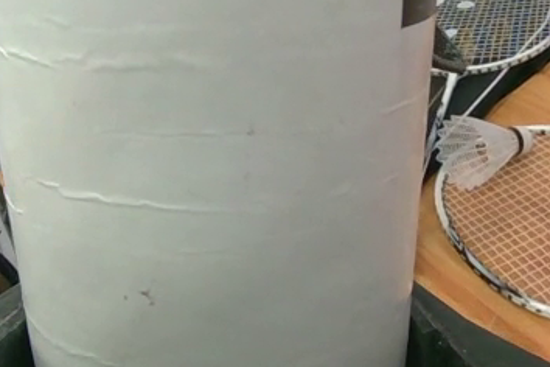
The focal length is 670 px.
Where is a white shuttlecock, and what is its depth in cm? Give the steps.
Position in the image: (480, 145)
Opposite edges: (476, 186), (489, 122)
Apparent size = √((489 - 476)² + (186 - 122)²) = 65 px
True size ≈ 5.5 cm
Distance from the camera = focal length × true size / apparent size = 670 × 5.5 / 65 = 56.7 cm
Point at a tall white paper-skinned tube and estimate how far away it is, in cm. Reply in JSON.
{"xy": [207, 13], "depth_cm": 6.7}
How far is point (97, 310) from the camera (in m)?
0.08
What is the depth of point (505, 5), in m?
0.78
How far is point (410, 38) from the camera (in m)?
0.08
